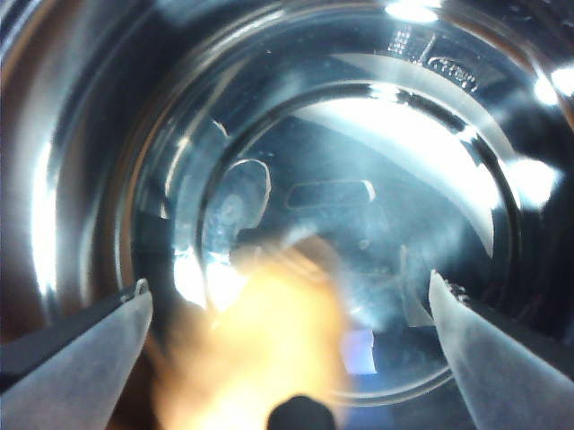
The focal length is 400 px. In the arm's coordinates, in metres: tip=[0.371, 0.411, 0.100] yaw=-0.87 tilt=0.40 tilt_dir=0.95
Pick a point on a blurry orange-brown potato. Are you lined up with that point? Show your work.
Blurry orange-brown potato: pixel (256, 345)
Where the gripper would land: (303, 272)
Gap right in the image ≈ -0.018 m
Gap up in the image ≈ -0.027 m
Image right, in the arm's axes = (cos(yaw), sin(yaw)) = (cos(-0.87), sin(-0.87)) = (0.645, -0.764)
Image up, in the arm's axes = (-sin(yaw), cos(yaw)) = (0.764, 0.645)
Move = gap right × image right + gap up × image up = -0.018 × (0.645, -0.764) + (-0.027) × (0.764, 0.645) = (-0.032, -0.004) m
Target = tip + move = (0.371, 0.411) + (-0.032, -0.004) = (0.339, 0.407) m
Distance to move = √((-0.032)² + (-0.004)²) = 0.032 m
Lined up (within 0.02 m)? 0.032 ≥ 0.02, so no
